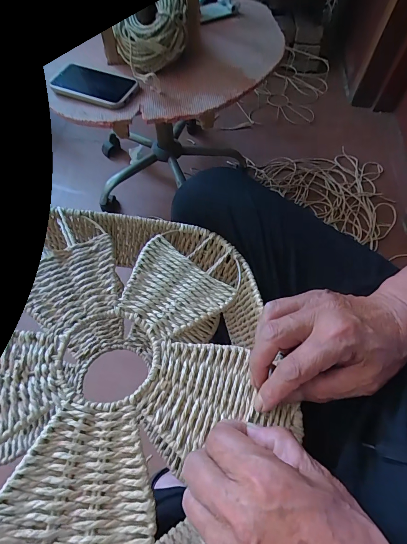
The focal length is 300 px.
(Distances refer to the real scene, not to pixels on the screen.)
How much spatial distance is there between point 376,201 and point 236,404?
0.920 metres

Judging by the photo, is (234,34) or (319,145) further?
(319,145)

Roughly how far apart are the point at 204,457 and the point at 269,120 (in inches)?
46.09

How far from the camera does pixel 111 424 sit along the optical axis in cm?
24.5

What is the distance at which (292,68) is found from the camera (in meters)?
1.187

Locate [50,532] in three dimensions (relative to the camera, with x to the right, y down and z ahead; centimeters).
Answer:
(-10.3, 17.5, 20.4)

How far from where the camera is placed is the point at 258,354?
260 mm

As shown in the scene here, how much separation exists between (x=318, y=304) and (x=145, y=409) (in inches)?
6.82

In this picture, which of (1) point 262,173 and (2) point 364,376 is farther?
(1) point 262,173

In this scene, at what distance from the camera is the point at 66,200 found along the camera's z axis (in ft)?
3.113

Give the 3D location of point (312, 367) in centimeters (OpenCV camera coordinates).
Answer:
(8.6, 7.5, 23.9)

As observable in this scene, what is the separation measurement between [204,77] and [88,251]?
444 mm

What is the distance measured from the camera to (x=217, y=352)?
291 millimetres

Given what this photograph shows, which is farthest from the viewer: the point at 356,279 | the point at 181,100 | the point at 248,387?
the point at 181,100

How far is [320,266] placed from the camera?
0.341 meters

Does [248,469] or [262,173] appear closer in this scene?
[248,469]

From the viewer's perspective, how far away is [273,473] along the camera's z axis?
7.11 inches

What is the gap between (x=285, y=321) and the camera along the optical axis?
10.16 inches

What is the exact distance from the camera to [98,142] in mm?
1003

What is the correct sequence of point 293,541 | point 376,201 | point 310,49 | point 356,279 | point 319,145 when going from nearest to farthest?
point 293,541 < point 356,279 < point 376,201 < point 310,49 < point 319,145

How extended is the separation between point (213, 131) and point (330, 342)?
995 millimetres

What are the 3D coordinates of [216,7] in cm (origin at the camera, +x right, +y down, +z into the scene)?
(2.8, -55.5, 63.8)

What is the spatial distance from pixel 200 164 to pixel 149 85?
1.348 feet
